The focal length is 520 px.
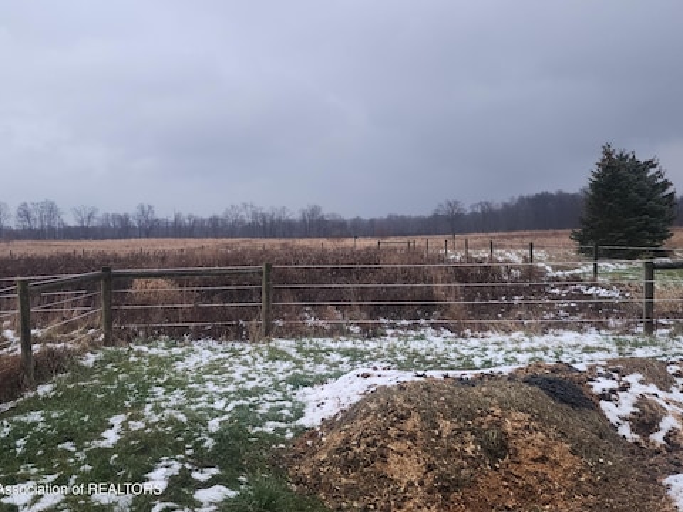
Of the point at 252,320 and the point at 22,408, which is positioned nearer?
the point at 22,408

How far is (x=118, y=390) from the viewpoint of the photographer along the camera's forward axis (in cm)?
522

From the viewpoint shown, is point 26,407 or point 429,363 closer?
point 26,407

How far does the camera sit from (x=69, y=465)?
140 inches

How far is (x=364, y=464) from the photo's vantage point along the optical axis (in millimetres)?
3512

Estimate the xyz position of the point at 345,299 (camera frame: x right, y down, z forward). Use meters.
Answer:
(0.06, 0.99, 11.78)

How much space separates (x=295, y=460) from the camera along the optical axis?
3.78 m

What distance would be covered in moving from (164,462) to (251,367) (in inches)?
106

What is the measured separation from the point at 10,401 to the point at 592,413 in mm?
5413

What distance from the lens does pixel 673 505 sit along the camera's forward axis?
332 cm

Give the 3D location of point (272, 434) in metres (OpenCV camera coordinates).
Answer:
(-0.56, 1.45, 4.17)

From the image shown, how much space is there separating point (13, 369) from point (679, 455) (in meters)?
6.18

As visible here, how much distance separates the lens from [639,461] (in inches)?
152

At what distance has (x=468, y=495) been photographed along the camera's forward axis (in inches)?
129

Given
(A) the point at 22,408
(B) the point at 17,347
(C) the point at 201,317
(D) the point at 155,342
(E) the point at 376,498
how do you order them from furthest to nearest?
1. (C) the point at 201,317
2. (D) the point at 155,342
3. (B) the point at 17,347
4. (A) the point at 22,408
5. (E) the point at 376,498

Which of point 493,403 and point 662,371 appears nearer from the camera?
point 493,403

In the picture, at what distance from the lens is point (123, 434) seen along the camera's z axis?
410cm

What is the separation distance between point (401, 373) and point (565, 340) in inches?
156

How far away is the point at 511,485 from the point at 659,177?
28.1 m

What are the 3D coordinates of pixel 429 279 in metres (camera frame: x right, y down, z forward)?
(2.07, 0.57, 12.58)

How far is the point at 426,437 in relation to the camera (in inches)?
143

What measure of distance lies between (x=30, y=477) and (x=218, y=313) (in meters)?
5.93

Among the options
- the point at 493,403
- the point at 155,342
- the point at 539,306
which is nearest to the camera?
the point at 493,403
